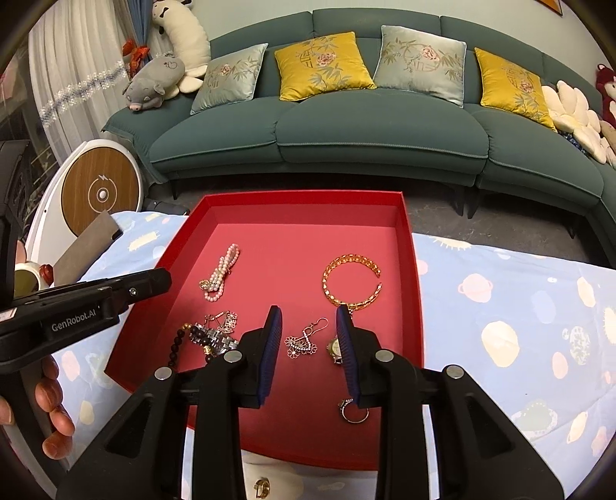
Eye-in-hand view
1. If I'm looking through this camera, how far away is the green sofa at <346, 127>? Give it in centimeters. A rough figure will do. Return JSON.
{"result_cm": 65}
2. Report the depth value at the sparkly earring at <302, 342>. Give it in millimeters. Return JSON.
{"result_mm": 187}
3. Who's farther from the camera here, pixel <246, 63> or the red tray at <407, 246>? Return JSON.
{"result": "pixel <246, 63>"}
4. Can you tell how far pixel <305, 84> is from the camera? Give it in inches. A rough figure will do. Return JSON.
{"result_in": 33}
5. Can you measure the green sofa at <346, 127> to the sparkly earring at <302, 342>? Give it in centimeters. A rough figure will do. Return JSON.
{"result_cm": 66}
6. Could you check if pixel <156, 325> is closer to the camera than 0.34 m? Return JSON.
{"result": true}
